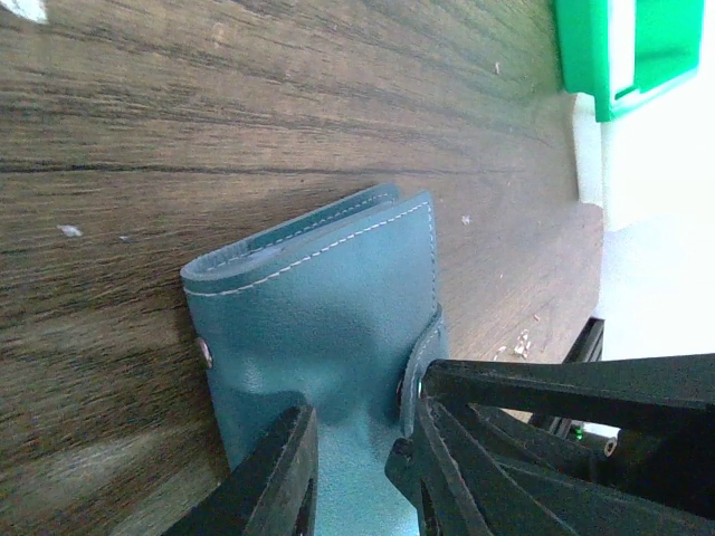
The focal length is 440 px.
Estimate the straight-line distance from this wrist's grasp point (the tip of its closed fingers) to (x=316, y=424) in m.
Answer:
0.011

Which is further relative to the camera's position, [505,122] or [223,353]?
[505,122]

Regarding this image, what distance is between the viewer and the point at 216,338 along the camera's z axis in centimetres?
7.7

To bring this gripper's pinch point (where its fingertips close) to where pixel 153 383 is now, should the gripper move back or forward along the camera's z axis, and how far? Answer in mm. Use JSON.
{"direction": "back", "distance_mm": 18}

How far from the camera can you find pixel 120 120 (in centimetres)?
6.9

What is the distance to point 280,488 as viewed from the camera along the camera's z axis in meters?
0.064

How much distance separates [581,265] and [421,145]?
363 mm

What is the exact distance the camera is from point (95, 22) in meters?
0.065

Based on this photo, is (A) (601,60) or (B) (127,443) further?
(A) (601,60)

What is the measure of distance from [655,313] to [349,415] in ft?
2.153

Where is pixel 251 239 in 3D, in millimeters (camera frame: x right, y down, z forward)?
(-23, -7, 91)

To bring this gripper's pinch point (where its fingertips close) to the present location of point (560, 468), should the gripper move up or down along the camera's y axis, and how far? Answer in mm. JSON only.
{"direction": "down", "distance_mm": 22}

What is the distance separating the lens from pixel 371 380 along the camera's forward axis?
0.107 m

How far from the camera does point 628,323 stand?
63.3 cm

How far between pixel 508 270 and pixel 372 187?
14.7 centimetres

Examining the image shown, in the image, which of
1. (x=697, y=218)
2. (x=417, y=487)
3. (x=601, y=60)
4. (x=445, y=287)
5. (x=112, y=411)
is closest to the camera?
(x=112, y=411)

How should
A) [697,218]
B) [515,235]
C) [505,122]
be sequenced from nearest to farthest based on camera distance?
[505,122] → [515,235] → [697,218]

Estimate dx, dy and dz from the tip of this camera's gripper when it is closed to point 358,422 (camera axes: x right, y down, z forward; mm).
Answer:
(-2, 1, 9)

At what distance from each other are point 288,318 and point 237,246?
0.018 metres

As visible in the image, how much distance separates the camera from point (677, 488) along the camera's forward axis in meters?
0.108

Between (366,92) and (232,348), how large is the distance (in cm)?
8.2

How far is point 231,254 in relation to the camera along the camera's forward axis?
86mm

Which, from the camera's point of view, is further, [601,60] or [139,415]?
[601,60]

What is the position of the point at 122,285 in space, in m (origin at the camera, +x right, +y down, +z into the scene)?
(-0.039, 0.002, 0.072)

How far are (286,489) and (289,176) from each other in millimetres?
65

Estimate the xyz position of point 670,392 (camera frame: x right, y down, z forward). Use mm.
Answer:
(71, 28, 99)

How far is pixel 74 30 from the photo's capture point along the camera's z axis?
6.3 cm
